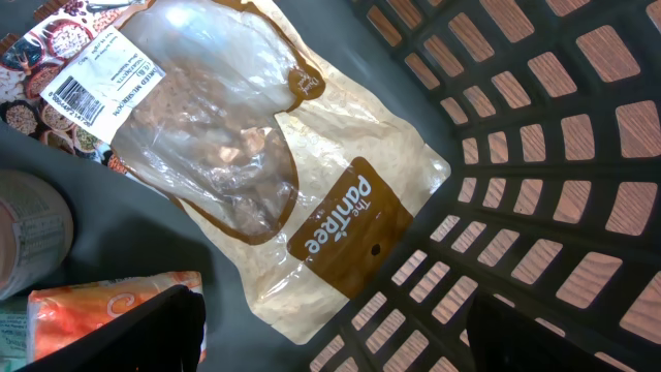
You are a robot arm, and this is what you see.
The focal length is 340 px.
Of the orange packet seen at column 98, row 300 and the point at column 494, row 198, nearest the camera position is the orange packet seen at column 98, row 300.
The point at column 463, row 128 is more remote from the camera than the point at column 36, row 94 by 1.8 inches.
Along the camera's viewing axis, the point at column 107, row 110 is 6.5 inches out.
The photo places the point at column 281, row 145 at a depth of 7.3 inches.
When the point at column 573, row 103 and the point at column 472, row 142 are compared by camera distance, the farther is the point at column 472, row 142.
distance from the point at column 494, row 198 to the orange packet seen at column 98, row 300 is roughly 8.3 inches
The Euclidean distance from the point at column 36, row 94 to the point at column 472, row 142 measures 9.5 inches.
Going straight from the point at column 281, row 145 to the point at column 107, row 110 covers 3.4 inches.
